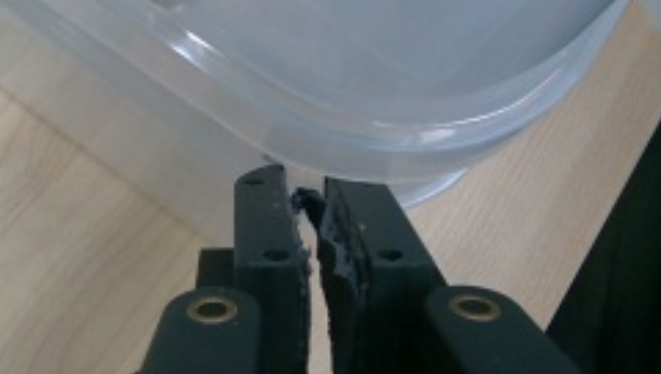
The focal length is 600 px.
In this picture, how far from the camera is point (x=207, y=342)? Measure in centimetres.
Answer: 6.9 cm
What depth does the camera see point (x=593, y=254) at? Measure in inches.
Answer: 10.7 in
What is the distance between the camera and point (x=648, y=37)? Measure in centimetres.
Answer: 27.6 cm
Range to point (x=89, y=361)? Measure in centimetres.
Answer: 18.4 cm
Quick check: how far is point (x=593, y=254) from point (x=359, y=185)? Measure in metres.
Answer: 0.192 m
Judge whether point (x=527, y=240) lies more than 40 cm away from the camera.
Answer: no
